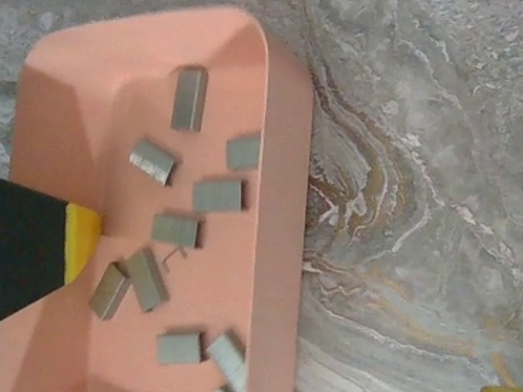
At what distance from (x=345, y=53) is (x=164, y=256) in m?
0.121

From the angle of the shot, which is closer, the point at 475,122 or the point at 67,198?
the point at 475,122

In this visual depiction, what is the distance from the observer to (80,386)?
278 millimetres

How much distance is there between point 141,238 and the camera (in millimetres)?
267

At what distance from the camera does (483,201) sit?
18.3 centimetres

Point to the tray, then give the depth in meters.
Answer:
(62, 93), 0.267 meters

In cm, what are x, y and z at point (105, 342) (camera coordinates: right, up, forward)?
(-7.4, -7.1, 27.7)

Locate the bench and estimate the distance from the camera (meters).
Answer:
[417,35], 0.200 meters

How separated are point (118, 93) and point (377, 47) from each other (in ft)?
0.436

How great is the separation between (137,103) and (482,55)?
160 millimetres

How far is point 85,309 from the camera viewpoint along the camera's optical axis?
0.921 ft

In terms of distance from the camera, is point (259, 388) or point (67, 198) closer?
point (259, 388)

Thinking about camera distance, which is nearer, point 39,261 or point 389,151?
point 389,151

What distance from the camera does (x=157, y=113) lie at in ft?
0.874

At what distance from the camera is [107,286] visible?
10.82 inches

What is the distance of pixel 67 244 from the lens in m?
0.244

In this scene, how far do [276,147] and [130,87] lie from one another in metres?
0.115

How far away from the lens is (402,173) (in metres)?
0.200

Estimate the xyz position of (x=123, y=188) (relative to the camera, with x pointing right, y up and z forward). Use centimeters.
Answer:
(-6.5, 0.3, 27.6)

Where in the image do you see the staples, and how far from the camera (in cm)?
(218, 196), 24.0 cm
